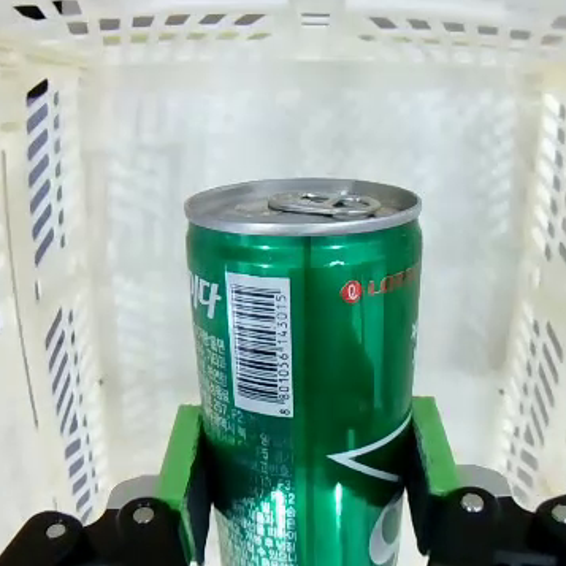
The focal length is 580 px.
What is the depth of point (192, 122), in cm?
27.8
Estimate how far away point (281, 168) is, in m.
0.285
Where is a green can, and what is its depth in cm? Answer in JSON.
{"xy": [305, 263], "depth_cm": 10.5}
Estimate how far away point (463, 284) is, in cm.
30.3
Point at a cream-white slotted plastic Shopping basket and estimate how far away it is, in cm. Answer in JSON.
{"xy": [42, 65], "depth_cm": 21.7}
